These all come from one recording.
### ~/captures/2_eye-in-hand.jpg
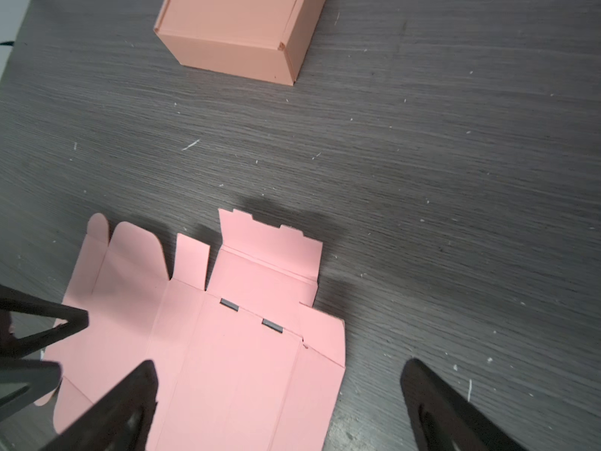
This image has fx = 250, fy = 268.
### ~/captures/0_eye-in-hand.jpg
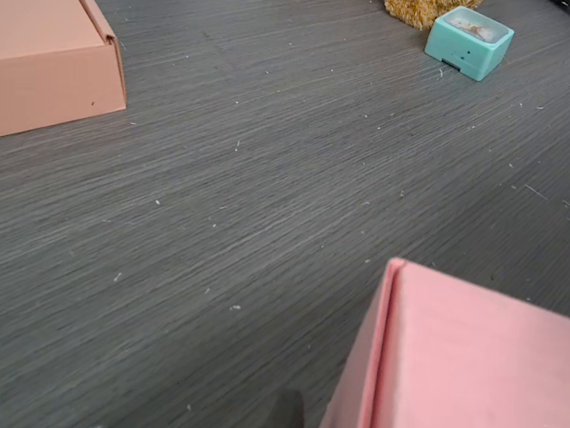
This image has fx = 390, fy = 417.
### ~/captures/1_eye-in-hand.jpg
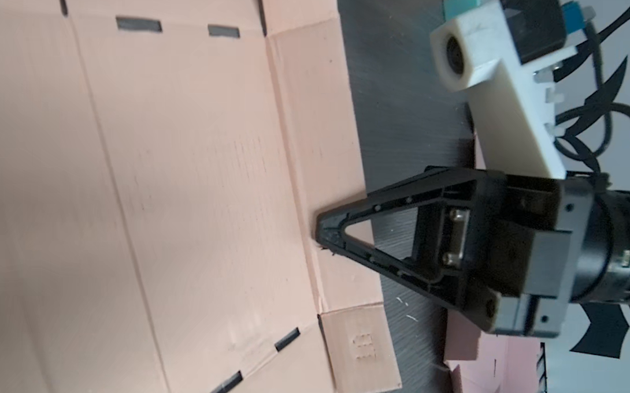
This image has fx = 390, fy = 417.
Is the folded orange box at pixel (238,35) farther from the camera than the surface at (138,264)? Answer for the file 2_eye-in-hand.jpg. no
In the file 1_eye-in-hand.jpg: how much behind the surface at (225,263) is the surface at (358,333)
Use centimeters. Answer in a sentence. The surface at (358,333) is farther from the camera than the surface at (225,263) by 5.5 cm.
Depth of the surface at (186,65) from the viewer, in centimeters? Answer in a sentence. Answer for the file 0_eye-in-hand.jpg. Looking through the camera, the surface at (186,65) is about 29.5 cm away.
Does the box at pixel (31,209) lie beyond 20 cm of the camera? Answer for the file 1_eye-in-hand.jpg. no
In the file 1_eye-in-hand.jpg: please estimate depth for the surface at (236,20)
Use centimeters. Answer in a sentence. Seen from the camera, the surface at (236,20) lies at a depth of 19.0 cm.
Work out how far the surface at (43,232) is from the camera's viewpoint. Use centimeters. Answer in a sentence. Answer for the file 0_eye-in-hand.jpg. The surface at (43,232) lies at roughly 19.8 cm from the camera.
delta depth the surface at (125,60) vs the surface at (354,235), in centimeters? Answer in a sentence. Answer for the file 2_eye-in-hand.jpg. The distance from the camera to the surface at (125,60) minus the distance to the surface at (354,235) comes out to 10.4 cm.
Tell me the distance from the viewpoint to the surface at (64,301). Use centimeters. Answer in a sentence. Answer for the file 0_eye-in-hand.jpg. Seen from the camera, the surface at (64,301) lies at a depth of 17.8 cm.
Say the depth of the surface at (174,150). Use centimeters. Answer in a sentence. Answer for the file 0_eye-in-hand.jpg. The surface at (174,150) lies at roughly 23.8 cm from the camera.
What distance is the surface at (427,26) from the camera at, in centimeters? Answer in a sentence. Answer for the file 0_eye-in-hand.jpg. The estimated depth of the surface at (427,26) from the camera is 37.9 cm.
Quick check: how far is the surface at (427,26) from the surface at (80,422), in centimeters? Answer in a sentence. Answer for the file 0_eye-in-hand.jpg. A straight line from the surface at (427,26) to the surface at (80,422) would be 40.0 cm long.
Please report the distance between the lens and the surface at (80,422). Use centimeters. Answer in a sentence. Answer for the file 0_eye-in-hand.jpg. Seen from the camera, the surface at (80,422) lies at a depth of 15.2 cm.
